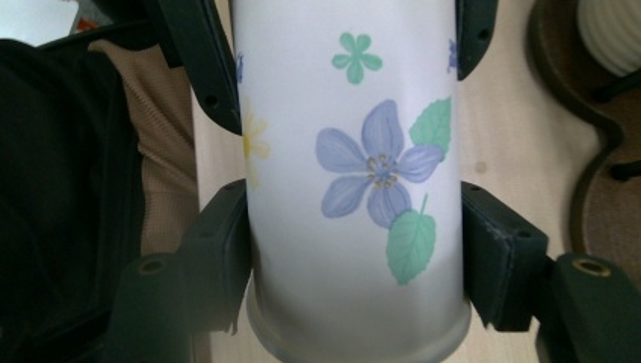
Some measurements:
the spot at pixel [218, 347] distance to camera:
168 millimetres
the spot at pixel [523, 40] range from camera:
173 millimetres
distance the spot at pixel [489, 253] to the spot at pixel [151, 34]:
363 millimetres
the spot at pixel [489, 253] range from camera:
65 millimetres
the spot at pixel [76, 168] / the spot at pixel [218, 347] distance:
170 millimetres
